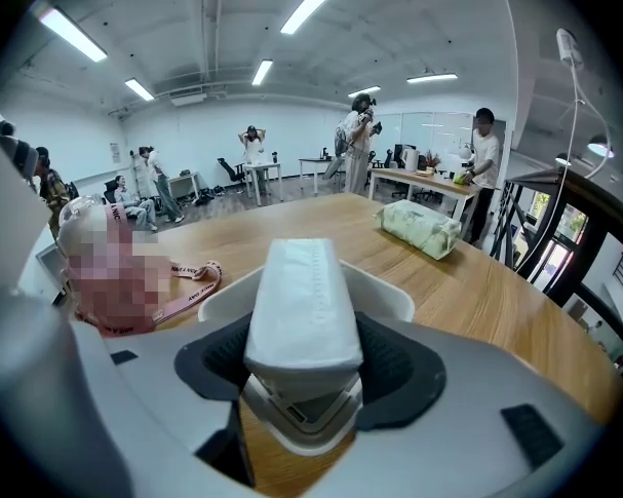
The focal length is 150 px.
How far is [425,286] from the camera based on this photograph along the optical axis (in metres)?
0.197

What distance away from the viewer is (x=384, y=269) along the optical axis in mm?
232

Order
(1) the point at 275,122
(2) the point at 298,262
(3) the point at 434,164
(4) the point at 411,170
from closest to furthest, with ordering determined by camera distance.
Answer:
(2) the point at 298,262 → (3) the point at 434,164 → (4) the point at 411,170 → (1) the point at 275,122

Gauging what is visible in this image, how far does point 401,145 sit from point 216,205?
4.510 metres

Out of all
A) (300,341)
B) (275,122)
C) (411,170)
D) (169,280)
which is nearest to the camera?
(300,341)

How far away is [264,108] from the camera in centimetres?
357.5

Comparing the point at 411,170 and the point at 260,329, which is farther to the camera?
the point at 411,170

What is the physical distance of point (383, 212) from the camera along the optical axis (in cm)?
31.2

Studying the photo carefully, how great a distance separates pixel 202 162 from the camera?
3699mm

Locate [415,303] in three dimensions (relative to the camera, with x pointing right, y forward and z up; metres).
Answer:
(0.134, 0.177, -0.072)

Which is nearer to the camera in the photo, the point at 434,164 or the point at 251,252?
the point at 251,252

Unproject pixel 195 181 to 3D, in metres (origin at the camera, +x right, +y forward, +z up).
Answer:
(-3.506, 3.780, 2.020)

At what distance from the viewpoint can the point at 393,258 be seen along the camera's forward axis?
0.254 meters

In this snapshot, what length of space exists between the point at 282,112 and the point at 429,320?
5.765 meters

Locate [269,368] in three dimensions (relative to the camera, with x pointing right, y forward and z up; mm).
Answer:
(-18, 58, -52)

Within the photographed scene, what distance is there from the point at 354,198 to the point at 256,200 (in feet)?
10.191

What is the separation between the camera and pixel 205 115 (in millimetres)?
3055

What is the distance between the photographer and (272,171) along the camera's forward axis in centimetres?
455.3

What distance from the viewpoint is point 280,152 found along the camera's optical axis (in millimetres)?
4423

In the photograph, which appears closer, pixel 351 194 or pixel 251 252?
pixel 251 252

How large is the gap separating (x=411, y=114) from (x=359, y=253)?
5.675 meters

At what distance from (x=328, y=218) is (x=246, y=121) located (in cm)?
530.2

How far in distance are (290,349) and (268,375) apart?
0.056ft
